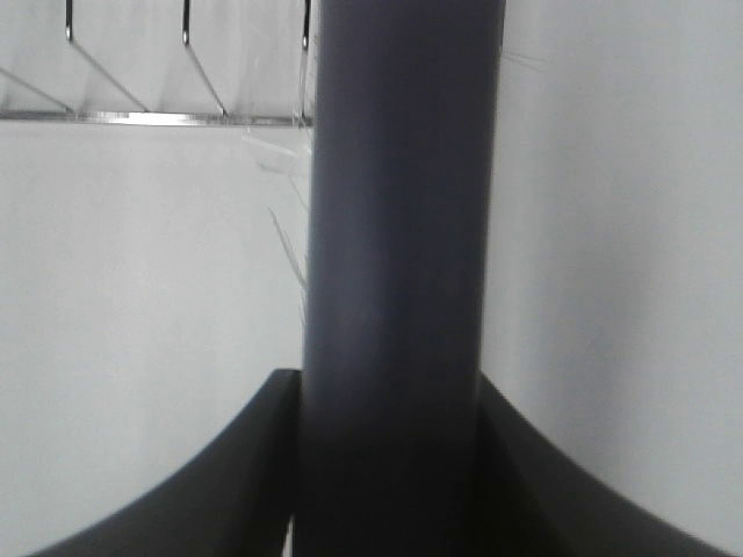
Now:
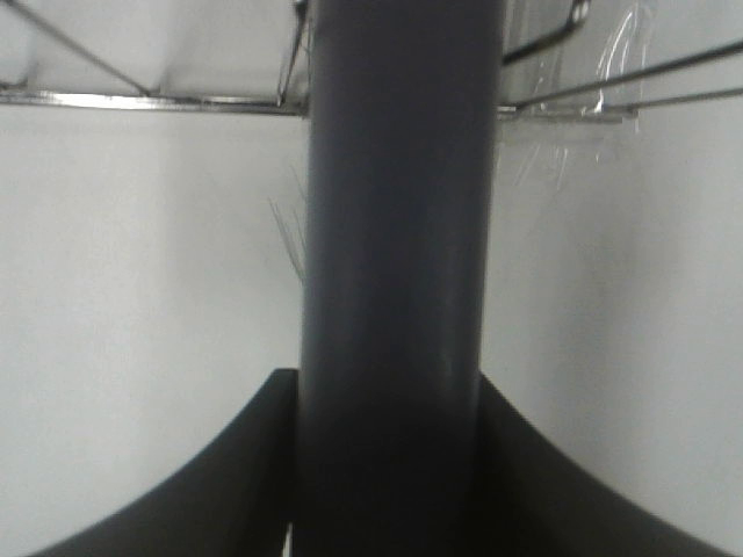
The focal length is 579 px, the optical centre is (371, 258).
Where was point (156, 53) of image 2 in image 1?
[153, 87]
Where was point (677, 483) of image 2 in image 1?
[528, 388]
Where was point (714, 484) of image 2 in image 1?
[559, 391]
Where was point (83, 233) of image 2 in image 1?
[106, 195]
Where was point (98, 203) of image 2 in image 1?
[116, 176]
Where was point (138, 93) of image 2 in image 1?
[142, 110]
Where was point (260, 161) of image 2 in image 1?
[216, 151]
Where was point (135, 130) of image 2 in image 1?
[140, 132]
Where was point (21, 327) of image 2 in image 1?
[66, 254]
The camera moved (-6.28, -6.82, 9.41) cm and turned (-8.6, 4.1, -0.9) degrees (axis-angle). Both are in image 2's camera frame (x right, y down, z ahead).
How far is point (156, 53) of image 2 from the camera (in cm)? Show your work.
In image 1: (153, 87)
Lens distortion: small
Without the rotation = (153, 87) rotated by (8.6, -4.1, 0.9) degrees = (93, -24)
Shift in y = -24 - 53 = -77 px
Pixels from centre = -24 - 258 = -282 px
Depth = (focal length × move down - pixels from centre × move ahead) / shift = (579 × (-6.82) - (-282) × 9.41) / (-77) = (-3948.78 - (-2653.62)) / (-77) = -1295.16 / (-77) = 16.8 cm
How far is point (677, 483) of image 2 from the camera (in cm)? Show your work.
In image 1: (528, 388)
Lens distortion: small
Without the rotation = (528, 388) rotated by (8.6, -4.1, 0.9) degrees = (480, 300)
Shift in x = 480 - 677 = -197 px
Pixels from centre = 480 - 371 = 109 px
Depth = (focal length × move right - pixels from centre × move ahead) / shift = (579 × (-6.28) - 109 × 9.41) / (-197) = (-3636.12 - 1025.69) / (-197) = -4661.81 / (-197) = 23.7 cm
